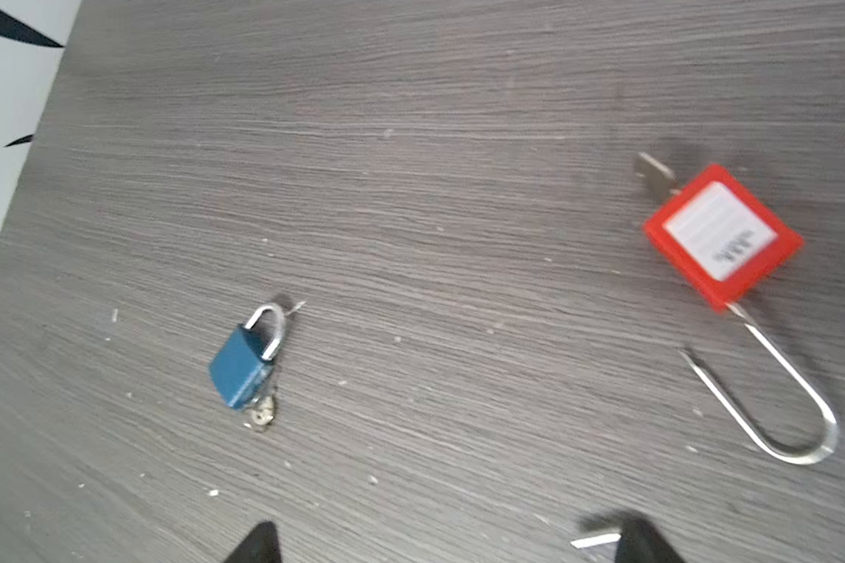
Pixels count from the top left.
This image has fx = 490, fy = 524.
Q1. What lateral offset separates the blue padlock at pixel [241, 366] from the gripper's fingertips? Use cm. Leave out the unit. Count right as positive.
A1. -13.0

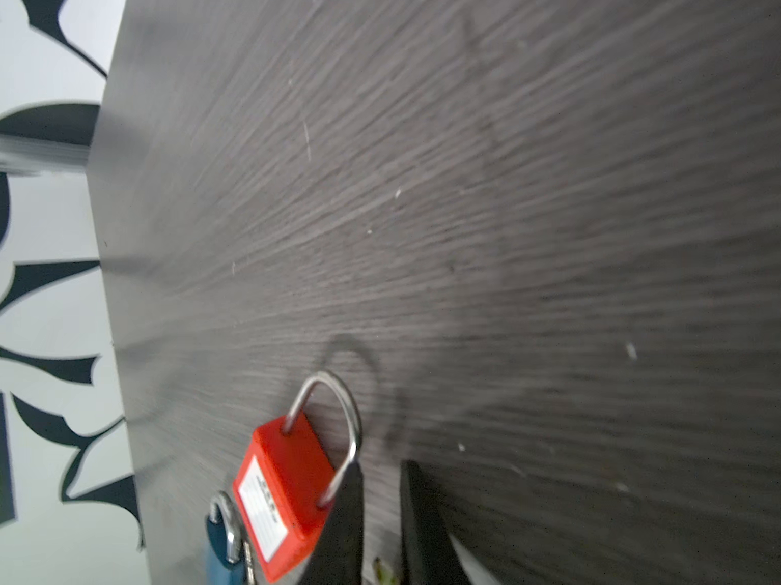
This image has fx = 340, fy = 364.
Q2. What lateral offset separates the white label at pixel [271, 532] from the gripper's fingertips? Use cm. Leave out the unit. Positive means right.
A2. -3.9

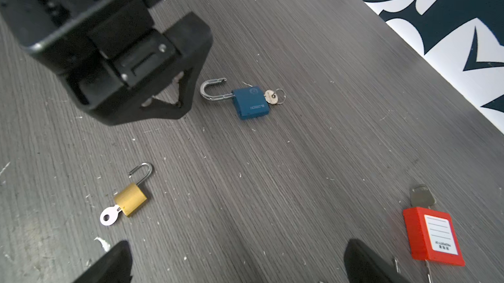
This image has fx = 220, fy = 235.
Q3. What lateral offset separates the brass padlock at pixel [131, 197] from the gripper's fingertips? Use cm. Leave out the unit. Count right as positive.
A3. -9.2

